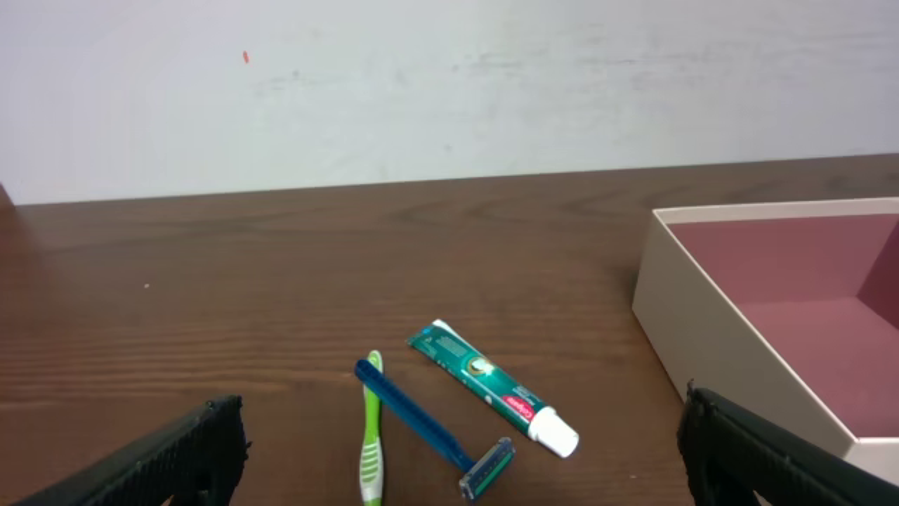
Getting the TCP in line with the toothbrush @ <374, 450> takes 4 centimetres to the left and 14 centimetres down.
The along-axis distance from the fingertips to the toothbrush @ <374, 450> works out to 11 centimetres.
